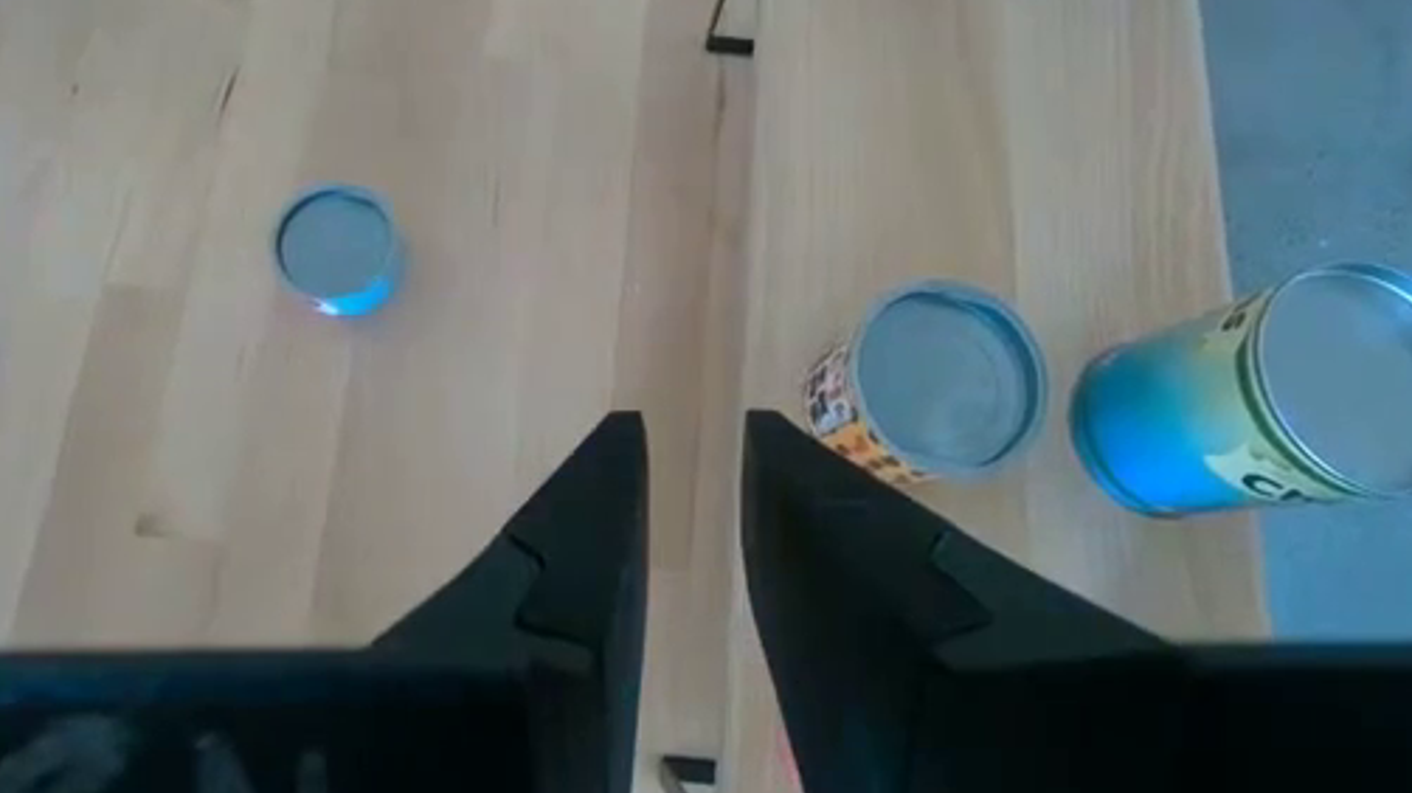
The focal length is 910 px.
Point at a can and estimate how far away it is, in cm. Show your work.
Pixel: (1306, 397)
Endpoints: (1271, 290), (1289, 503)
Size in pixels = sqrt((1289 - 1271)**2 + (503 - 290)**2) = 214 px
Actual size ~ 6.4 cm
Distance = focal length * actual size / size in pixels = 910 * 6.4 / 214 = 27.2 cm
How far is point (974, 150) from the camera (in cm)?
37.6
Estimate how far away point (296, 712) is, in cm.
3.3
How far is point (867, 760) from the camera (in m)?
0.07
